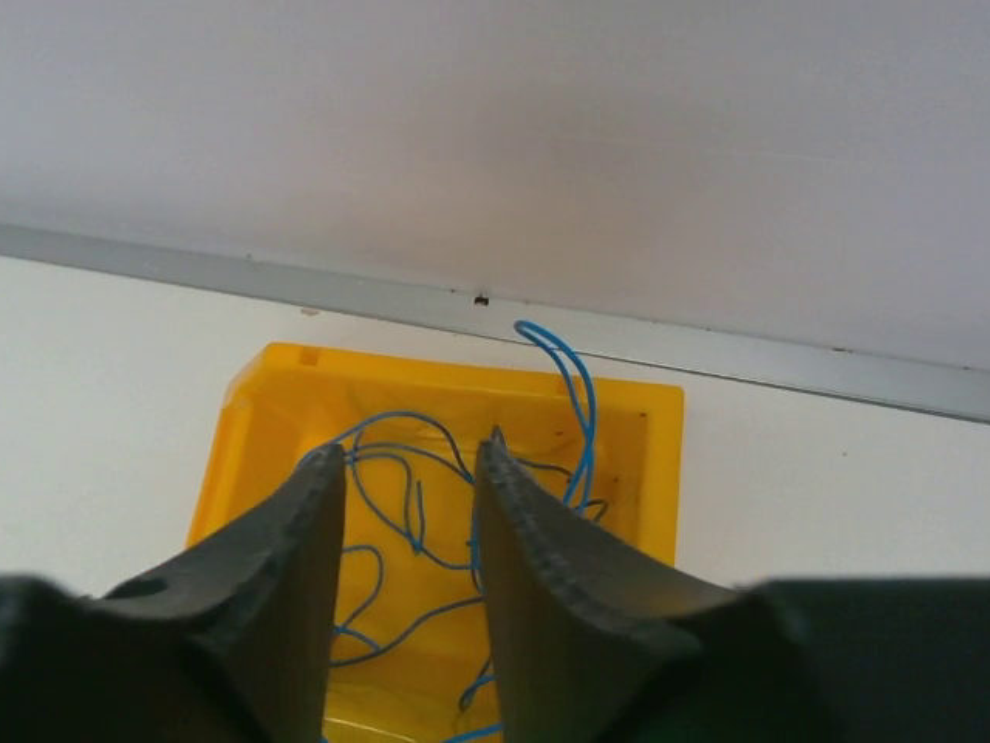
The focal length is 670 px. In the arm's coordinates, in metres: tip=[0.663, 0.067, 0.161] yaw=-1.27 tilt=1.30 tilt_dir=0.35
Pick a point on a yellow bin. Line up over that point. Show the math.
Yellow bin: at (254, 404)
Going straight down, the gripper lands at: (478, 554)
Error right in the picture ≈ -0.083 m
Error up in the picture ≈ 0.055 m
Picture right, in the arm's axes = (cos(yaw), sin(yaw)) = (cos(-1.27), sin(-1.27)) = (0.296, -0.955)
Picture up, in the arm's axes = (-sin(yaw), cos(yaw)) = (0.955, 0.296)
Move = error right × picture right + error up × picture up = -0.083 × (0.296, -0.955) + 0.055 × (0.955, 0.296) = (0.028, 0.096) m
New position = tip + move = (0.663, 0.067) + (0.028, 0.096) = (0.691, 0.163) m
Distance to move = √(0.028² + 0.096²) = 0.100 m
Lined up before moving (within 0.02 m)? 0.100 ≥ 0.02, so no
